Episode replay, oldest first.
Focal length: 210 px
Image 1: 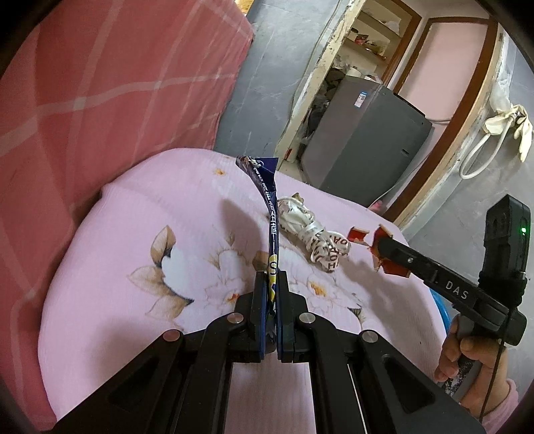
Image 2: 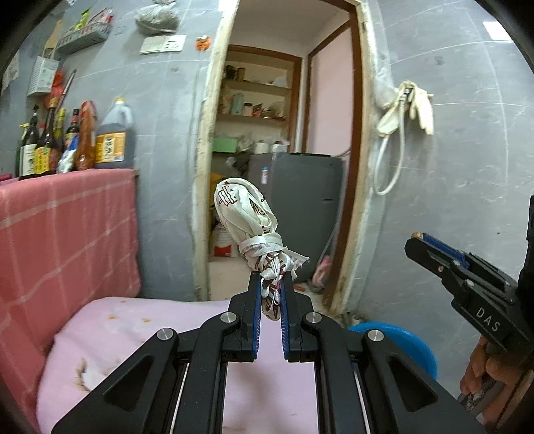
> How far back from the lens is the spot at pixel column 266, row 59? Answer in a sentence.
Looking through the camera, the spot at pixel column 266, row 59 is about 165.2 cm away.
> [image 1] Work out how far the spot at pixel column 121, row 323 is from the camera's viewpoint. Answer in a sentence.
The spot at pixel column 121, row 323 sits 8.9 cm from the camera.
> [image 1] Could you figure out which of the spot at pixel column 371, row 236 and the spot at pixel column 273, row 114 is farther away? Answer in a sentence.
Comparing the spot at pixel column 371, row 236 with the spot at pixel column 273, row 114, the object at greater depth is the spot at pixel column 273, row 114.
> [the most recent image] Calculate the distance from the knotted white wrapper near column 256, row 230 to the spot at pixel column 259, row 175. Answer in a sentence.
From the knotted white wrapper near column 256, row 230 to the spot at pixel column 259, row 175 it is 119.6 cm.
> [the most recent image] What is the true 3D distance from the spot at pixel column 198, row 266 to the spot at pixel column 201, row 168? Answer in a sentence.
Measured point to point, the spot at pixel column 198, row 266 and the spot at pixel column 201, row 168 are 36.5 cm apart.
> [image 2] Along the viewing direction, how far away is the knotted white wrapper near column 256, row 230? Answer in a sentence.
The knotted white wrapper near column 256, row 230 appears at a camera distance of 12.0 cm.
